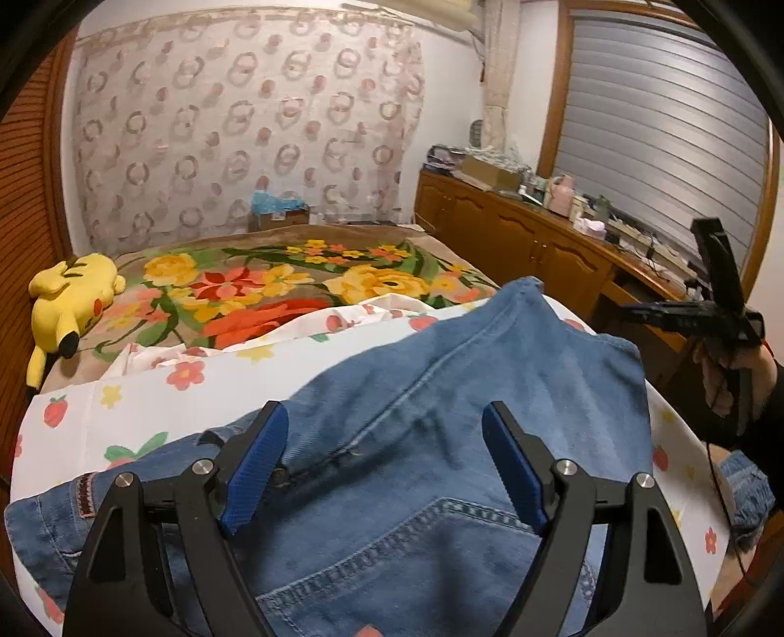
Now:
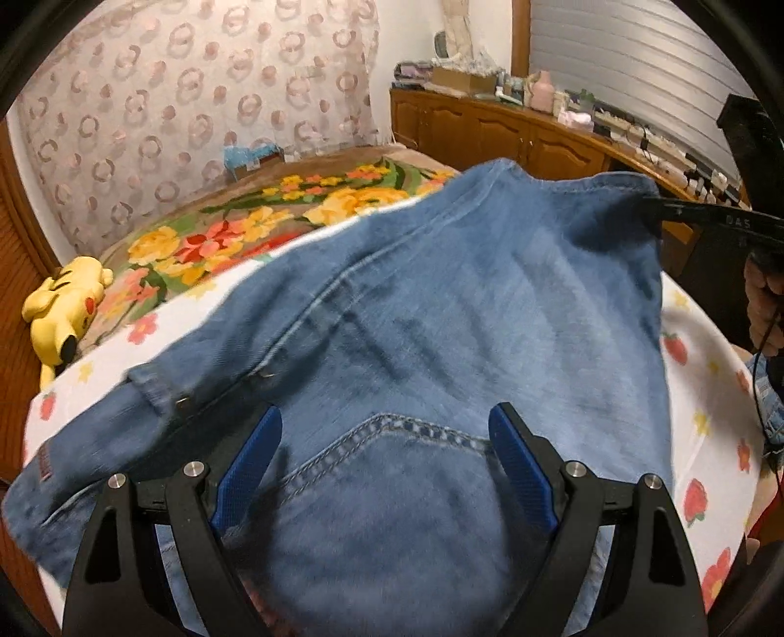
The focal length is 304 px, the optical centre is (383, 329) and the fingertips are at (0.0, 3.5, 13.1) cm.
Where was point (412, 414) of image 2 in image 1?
[469, 499]
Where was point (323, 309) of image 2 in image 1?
[409, 403]
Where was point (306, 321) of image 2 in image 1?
[394, 411]
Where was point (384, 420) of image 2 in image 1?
[446, 503]
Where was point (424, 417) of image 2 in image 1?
[478, 502]
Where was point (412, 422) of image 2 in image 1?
[468, 506]
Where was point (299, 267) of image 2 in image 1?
[385, 362]
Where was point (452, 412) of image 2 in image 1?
[500, 498]
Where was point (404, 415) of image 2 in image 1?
[462, 500]
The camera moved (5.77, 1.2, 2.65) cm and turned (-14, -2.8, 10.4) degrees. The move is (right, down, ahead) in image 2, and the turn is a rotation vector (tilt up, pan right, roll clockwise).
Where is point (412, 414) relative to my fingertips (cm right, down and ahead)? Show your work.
In image 1: (469, 499)
Lens distortion: too large to triangulate
Depth by eye ≈ 14.0 cm
Right of the camera = (x - centre x) * depth / focal length = (412 - 383) * 14.0 / 304 = 1.3 cm
Down from the camera = (y - centre y) * depth / focal length = (414 - 329) * 14.0 / 304 = 3.9 cm
Offset = (right, down, depth) - fingertips = (1.3, 3.9, 14.0) - (0.0, 3.5, 13.1) = (1.3, 0.4, 0.9) cm
If I closed now, would that point be between the fingertips? maybe
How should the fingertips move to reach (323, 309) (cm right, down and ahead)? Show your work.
In image 1: (409, 403)
Lens distortion: small
Corrected for the turn = (409, 403) rotated by (14, 2.8, -10.4) degrees = (429, 321)
Shift in x = 429 - 323 = 106 px
Pixels from centre = 429 - 383 = 46 px
Depth = (focal length * move right - pixels from centre * move ahead) / shift = (304 * 5.77 - 46 * 2.65) / 106 = (1754.08 - 121.9) / 106 = 1632.18 / 106 = 15.4 cm
Right of the camera = (x - centre x) * depth / focal length = (323 - 383) * 15.4 / 304 = -3.0 cm
Down from the camera = (y - centre y) * depth / focal length = (309 - 329) * 15.4 / 304 = -1.0 cm
Offset = (right, down, depth) - fingertips = (-3.0, -1.0, 15.4) - (0.0, 3.5, 13.1) = (-3.0, -4.5, 2.3) cm
If I closed now, would that point be between the fingertips? no
